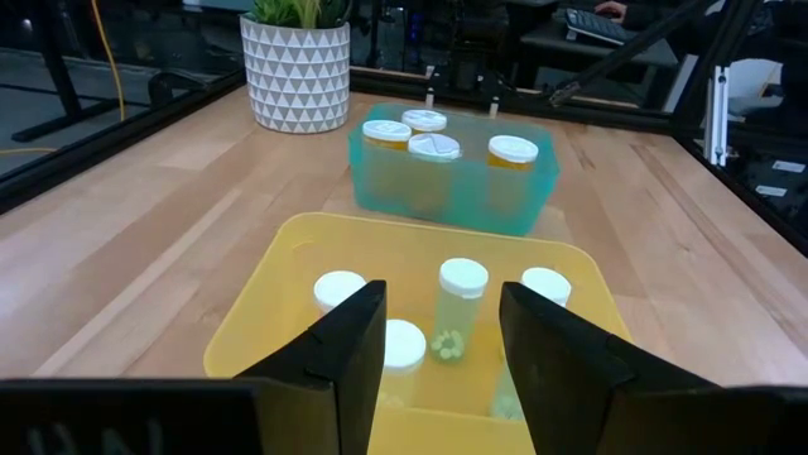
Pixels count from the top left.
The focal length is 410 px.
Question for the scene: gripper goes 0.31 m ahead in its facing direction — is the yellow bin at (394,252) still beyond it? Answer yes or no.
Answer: no
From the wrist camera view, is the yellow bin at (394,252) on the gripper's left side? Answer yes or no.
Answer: yes
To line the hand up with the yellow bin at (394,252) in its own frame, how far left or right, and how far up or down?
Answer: 0.019 m left and 0.047 m down
